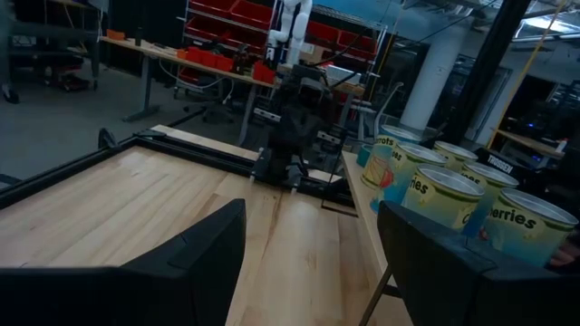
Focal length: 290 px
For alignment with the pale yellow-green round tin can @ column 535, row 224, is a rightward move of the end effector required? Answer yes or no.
yes
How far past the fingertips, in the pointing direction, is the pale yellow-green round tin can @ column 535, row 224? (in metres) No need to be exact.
about 0.16m
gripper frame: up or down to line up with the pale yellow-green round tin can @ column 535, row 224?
down
